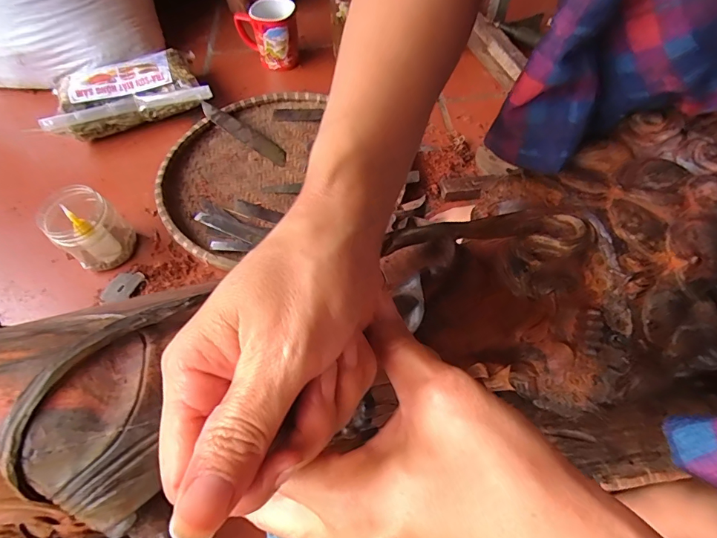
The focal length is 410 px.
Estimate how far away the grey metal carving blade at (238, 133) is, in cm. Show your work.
Edges: (201, 104), (285, 160)
True size ≈ 15.5 cm
Apparent size = sqrt((285 - 201)^2 + (160 - 104)^2) = 101 px
Depth = focal length * true size / apparent size = 410 * 15.5 / 101 = 62.9 cm
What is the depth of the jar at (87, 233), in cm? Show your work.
Edges: (54, 195), (122, 264)
True size ≈ 11.8 cm
Apparent size = sqrt((122 - 54)^2 + (264 - 195)^2) = 97 px
Depth = focal length * true size / apparent size = 410 * 11.8 / 97 = 49.9 cm
